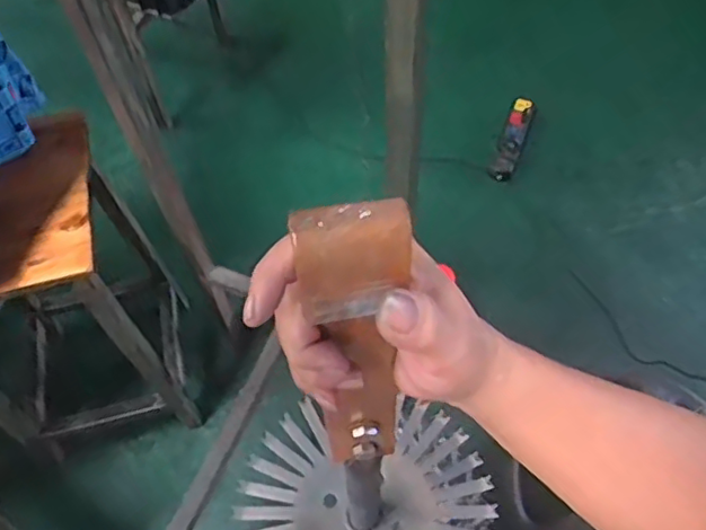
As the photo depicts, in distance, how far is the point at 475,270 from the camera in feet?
4.704

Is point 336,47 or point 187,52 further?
point 187,52

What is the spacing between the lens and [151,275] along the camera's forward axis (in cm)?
140.2

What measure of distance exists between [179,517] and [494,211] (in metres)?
0.989

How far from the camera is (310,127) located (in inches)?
68.63

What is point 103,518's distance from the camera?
1.342 m

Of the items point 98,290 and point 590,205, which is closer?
point 98,290

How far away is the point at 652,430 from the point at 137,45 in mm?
1533

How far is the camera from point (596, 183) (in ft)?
5.495

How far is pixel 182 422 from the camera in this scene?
1.348 m

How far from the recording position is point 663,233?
5.385ft

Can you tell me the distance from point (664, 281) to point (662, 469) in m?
1.342

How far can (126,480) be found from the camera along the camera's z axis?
1.351 m

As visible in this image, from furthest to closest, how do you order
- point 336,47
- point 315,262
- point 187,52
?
point 187,52 → point 336,47 → point 315,262

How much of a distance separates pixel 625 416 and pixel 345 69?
147.9 cm

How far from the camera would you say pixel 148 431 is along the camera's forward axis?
1.368 m

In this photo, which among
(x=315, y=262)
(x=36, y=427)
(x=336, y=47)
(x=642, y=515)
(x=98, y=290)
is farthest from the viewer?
(x=336, y=47)

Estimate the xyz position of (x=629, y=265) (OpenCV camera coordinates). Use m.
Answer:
(0.664, -0.001, 1.593)

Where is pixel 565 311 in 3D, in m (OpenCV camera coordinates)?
(0.444, 0.096, 1.394)

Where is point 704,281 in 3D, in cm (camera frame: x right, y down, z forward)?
(83.9, 3.7, 158.5)

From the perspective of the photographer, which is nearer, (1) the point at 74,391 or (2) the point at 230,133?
(1) the point at 74,391

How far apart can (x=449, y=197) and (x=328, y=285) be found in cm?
140.4

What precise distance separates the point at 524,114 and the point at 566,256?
1.406 ft
